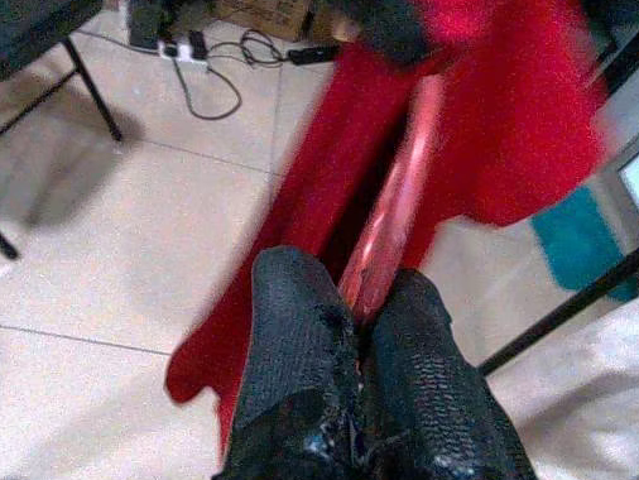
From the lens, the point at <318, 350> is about 0.06 m away.
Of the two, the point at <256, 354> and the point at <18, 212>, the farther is the point at <18, 212>.
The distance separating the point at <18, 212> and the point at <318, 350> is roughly 1.15 m.
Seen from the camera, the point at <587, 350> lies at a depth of 0.42 m.
